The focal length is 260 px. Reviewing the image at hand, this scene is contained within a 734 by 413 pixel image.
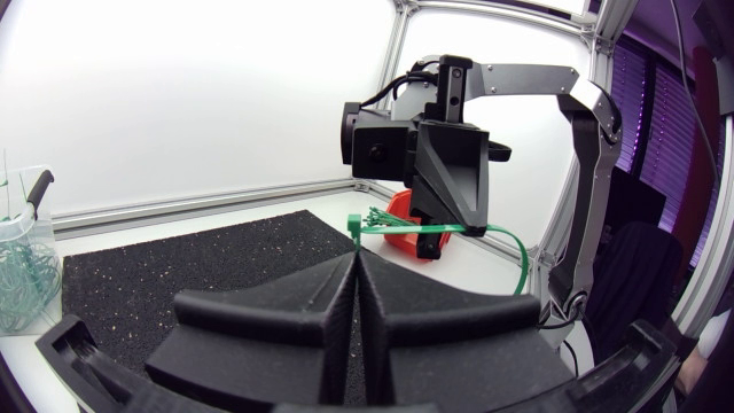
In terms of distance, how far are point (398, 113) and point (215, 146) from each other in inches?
18.77

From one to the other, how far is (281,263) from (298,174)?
0.392m

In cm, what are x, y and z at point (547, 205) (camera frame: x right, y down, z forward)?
(57.8, 5.6, 63.2)

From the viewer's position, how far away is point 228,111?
1.749ft

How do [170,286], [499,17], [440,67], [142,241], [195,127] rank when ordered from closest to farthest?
[440,67]
[170,286]
[142,241]
[195,127]
[499,17]

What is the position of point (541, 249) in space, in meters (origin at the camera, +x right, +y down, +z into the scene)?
(0.551, 0.184, 0.615)

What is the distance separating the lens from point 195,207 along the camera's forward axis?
1.654 feet

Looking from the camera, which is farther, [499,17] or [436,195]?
[499,17]

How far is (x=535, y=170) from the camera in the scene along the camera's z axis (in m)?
0.648

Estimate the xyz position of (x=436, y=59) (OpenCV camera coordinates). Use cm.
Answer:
(7.5, -12.0, 21.5)

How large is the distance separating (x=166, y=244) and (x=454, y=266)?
636mm

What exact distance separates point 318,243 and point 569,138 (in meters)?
0.756

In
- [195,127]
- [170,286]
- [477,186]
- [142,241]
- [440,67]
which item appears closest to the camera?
[477,186]

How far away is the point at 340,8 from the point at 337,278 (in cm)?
79.4

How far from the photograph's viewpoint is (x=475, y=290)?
50.3 centimetres

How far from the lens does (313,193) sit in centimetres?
81.9

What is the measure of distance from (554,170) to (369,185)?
65.1cm

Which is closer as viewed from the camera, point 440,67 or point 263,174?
point 440,67

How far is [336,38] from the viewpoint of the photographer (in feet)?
2.232

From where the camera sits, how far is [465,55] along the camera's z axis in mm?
728

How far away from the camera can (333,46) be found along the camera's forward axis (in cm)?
68.6

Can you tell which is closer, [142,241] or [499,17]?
[142,241]

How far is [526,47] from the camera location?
1.954 ft
